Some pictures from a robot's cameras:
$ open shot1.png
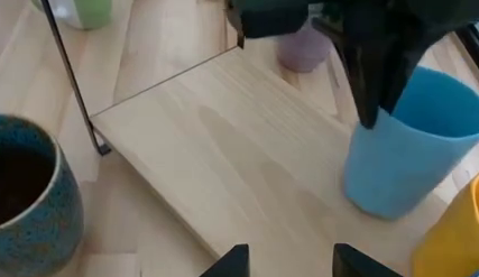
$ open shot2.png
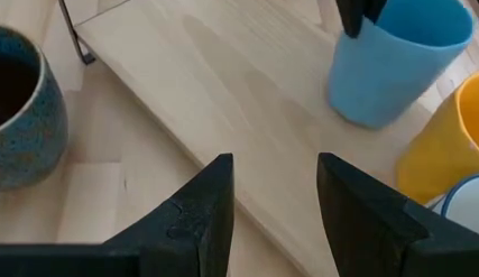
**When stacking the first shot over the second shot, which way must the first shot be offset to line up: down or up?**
Up

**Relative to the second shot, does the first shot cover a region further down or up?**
Up

